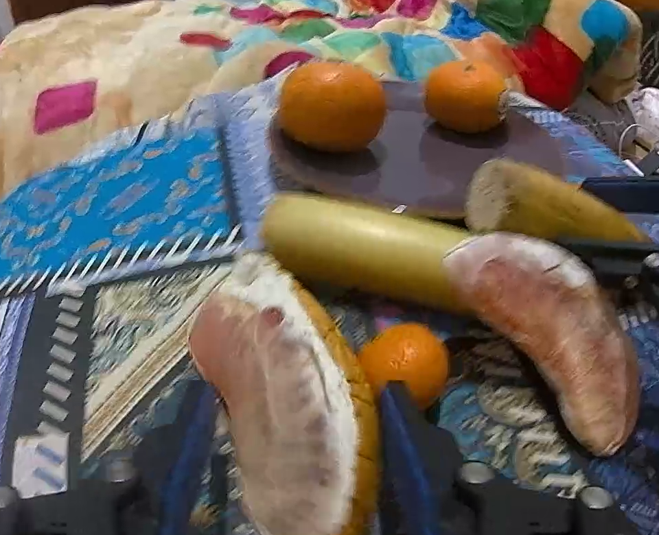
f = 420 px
Q: How much distance separates the camera from the pomelo wedge at (284,431)? Use centimetres.
A: It's about 9.7 cm away.
Q: How much distance separates the camera from the pale yellow cylinder-shaped fruit at (358,247)? Use centimetres.
A: It's about 17.2 cm away.
Q: How much distance separates the camera from pixel (130,46)? Use centimetres.
A: It's about 54.2 cm away.
Q: How much distance separates the camera from pixel (605,138)? Use centimetres.
A: It's about 65.4 cm away.
Q: How much distance separates the camera from pixel (0,374)? Use centimetres.
A: It's about 14.9 cm away.
Q: How much distance separates the camera from pixel (457,330)? Use centimetres.
A: It's about 17.2 cm away.
